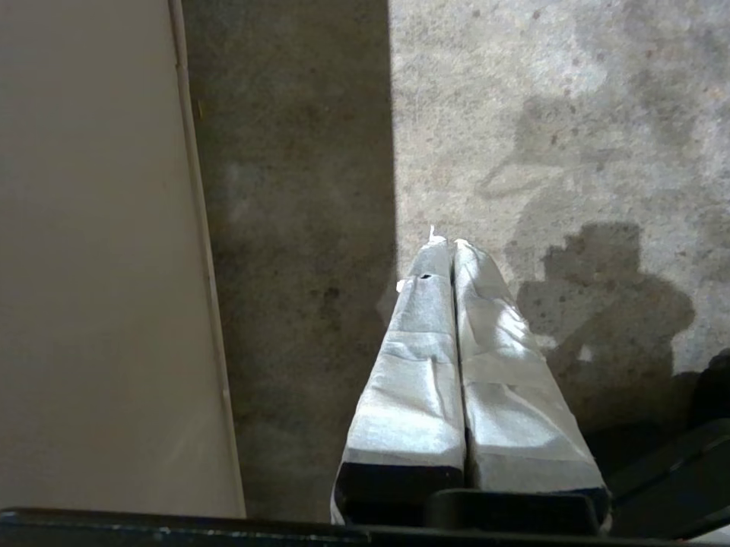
Which is the closer of the two, the surface at (520, 97) or the surface at (308, 431)? Reply in plain English. the surface at (520, 97)
Looking at this photo, what's the depth of the surface at (416, 213)? Give it in centimeters. Reply in plain English. It's about 49.3cm away.
So how far away from us is the surface at (374, 124) in this picture? Give it in centimeters. Reply in plain English. That's 47.8cm.
distance from camera to the surface at (628, 207)? Give it in centimeters. Reply in plain English. Around 46.5cm.
100cm — is the surface at (381, 201) closer than that to the camera? Return a boolean. true
Please report the distance between the lens and the surface at (608, 265). Give it in centimeters. Reply in plain English. 48.2cm.
